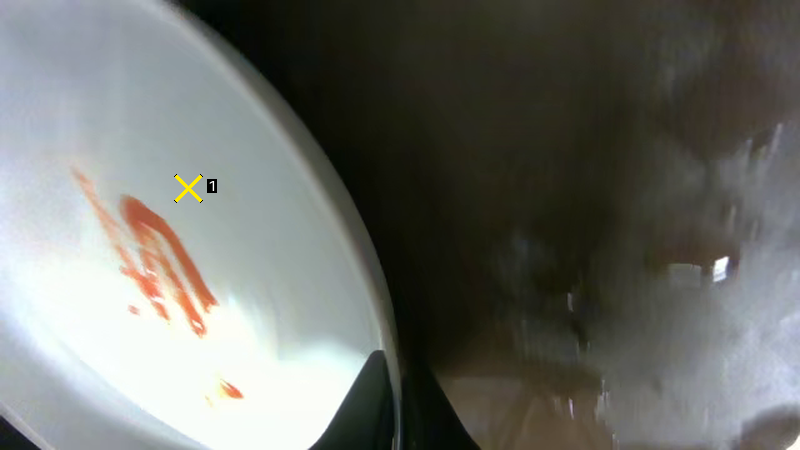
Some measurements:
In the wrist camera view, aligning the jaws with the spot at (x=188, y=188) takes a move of 2.3 in to the left and 1.3 in up.
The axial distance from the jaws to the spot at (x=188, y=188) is 1.3 in.
